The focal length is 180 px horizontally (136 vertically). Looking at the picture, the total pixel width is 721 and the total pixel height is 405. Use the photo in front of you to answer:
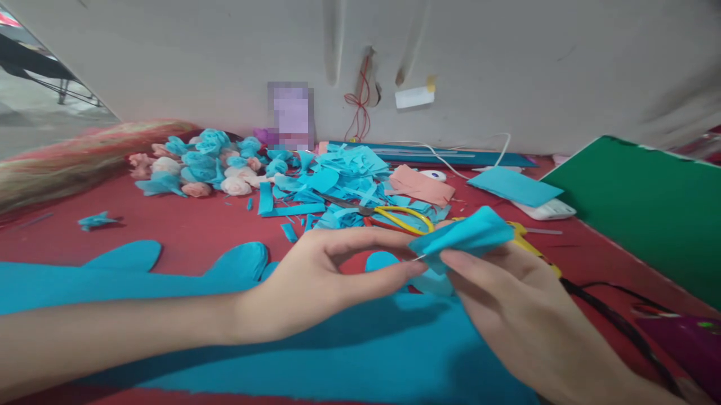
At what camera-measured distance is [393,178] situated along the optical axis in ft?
1.122

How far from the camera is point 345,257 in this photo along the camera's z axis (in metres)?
0.146

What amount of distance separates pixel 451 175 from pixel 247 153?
0.418 meters

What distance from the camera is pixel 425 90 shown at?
350 millimetres

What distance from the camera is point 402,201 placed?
31.0 centimetres

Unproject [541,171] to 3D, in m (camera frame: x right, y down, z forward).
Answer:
(0.491, -0.105, 0.459)

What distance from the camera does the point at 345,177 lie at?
1.070 feet

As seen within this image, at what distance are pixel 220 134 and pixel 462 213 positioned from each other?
45.2 cm

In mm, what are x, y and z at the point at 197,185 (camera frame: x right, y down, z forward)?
(-235, -32, 269)

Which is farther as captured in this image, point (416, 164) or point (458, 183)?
point (416, 164)

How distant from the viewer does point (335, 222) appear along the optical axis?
0.818ft

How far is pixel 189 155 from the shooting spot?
261 mm

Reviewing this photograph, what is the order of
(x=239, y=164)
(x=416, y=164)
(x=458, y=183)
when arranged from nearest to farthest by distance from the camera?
1. (x=239, y=164)
2. (x=458, y=183)
3. (x=416, y=164)

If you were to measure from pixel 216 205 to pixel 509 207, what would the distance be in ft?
1.647

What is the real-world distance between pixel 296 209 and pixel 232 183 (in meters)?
0.114

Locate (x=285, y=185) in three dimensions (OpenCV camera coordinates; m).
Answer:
(-0.114, -0.038, 0.301)

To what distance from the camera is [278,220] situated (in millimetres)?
258

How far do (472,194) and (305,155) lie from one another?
34.7 cm

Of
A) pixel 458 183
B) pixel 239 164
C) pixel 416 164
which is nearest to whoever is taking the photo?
pixel 239 164

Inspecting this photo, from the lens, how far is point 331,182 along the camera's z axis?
11.98 inches

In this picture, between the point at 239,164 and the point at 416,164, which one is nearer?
the point at 239,164

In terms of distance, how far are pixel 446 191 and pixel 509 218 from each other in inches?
4.70
